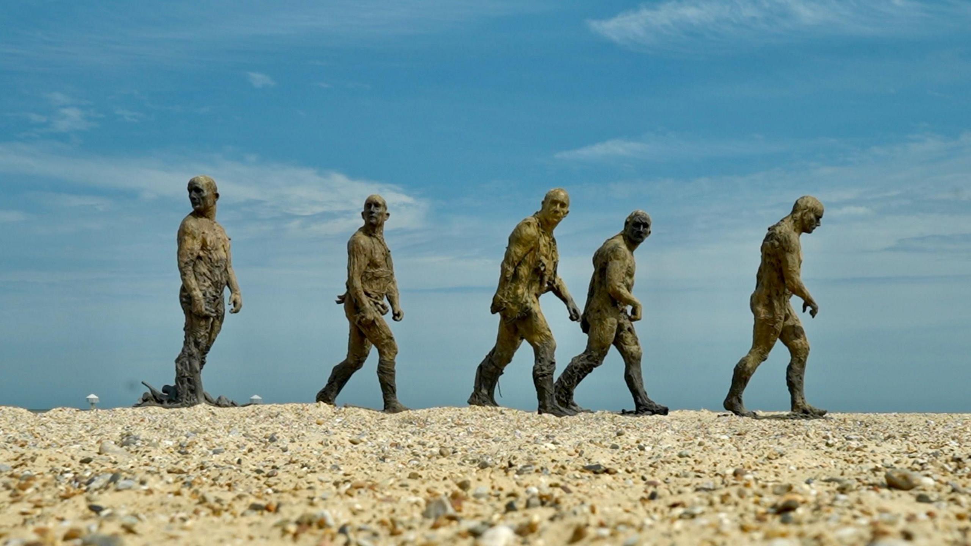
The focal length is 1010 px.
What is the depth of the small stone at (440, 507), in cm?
659.8
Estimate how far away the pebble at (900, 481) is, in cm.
718.0
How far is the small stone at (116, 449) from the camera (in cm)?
968.8
